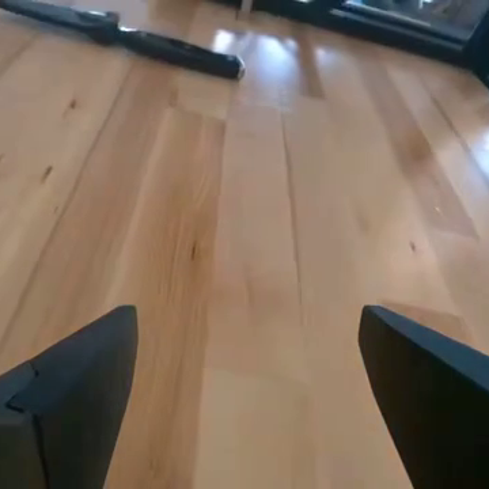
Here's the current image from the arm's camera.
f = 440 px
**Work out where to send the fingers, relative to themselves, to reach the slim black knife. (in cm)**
Go 10.9 centimetres left, 10.5 centimetres up and 30.2 centimetres forward.

